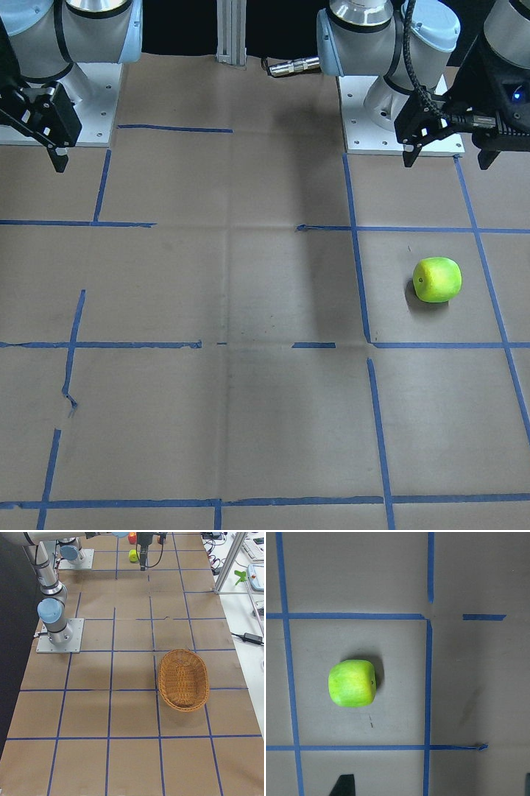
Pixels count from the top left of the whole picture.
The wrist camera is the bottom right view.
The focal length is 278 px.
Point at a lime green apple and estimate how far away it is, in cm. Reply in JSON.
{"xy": [352, 684], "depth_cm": 41.3}
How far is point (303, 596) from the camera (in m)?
0.45
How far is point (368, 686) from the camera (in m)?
0.42
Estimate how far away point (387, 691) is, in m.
0.49
